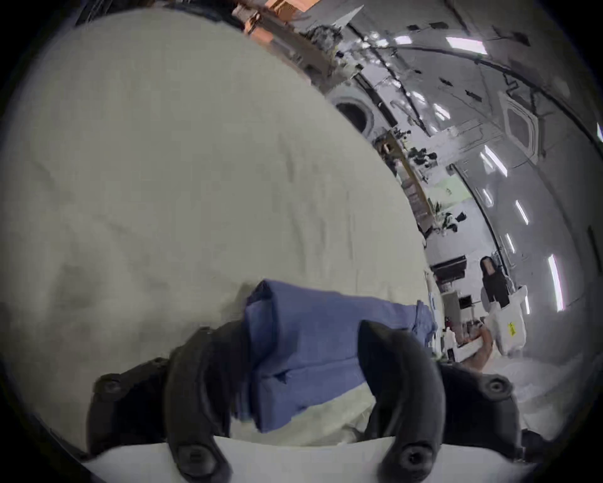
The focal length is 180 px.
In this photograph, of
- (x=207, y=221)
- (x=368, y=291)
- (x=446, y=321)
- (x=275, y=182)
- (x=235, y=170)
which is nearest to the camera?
(x=207, y=221)

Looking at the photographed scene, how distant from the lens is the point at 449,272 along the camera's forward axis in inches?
189.05

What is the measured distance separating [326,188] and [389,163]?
472.1cm

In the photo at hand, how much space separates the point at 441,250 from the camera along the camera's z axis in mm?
3937

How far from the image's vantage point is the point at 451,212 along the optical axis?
147.59 inches

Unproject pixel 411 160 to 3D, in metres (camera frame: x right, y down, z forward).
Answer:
(2.810, -2.080, 3.741)

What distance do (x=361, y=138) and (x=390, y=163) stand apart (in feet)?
13.14

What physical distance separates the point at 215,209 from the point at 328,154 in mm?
307

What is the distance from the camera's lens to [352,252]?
302 mm

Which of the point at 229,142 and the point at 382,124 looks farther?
the point at 382,124

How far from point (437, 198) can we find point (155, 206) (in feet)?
19.64

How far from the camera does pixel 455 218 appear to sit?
3.14 m

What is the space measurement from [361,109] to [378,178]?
3.144 ft

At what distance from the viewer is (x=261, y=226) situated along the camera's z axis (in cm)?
17.8

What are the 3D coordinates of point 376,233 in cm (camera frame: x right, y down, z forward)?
(18.7, -2.0, 42.3)

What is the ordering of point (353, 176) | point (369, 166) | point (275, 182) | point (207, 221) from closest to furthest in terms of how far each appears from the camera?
1. point (207, 221)
2. point (275, 182)
3. point (353, 176)
4. point (369, 166)

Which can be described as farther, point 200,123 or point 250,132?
point 250,132

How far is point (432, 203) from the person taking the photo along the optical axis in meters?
4.29

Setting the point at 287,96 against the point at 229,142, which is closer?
the point at 229,142

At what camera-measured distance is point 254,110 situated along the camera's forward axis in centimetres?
22.5

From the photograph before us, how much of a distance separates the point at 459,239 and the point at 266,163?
5.44 meters

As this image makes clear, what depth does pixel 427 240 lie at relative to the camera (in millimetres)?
3788

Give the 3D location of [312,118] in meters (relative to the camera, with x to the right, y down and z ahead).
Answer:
(0.027, -0.319, 0.393)
